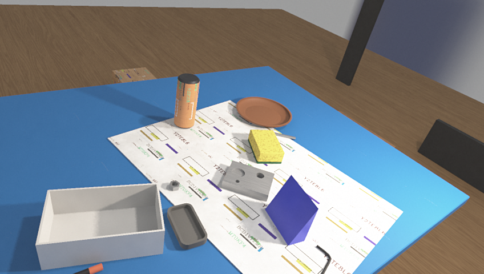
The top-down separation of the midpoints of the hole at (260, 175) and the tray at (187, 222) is 0.21 m.
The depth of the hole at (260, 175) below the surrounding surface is 0.01 m.
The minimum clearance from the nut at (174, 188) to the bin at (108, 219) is 0.05 m.
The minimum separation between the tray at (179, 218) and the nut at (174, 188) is 0.05 m.
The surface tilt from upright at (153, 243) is 0 deg.
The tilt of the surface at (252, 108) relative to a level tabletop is 1 deg.
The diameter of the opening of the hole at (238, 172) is 0.03 m.
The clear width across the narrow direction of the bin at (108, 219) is 0.10 m.
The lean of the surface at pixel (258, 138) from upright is 89 deg.
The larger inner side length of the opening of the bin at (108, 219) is 0.17 m.
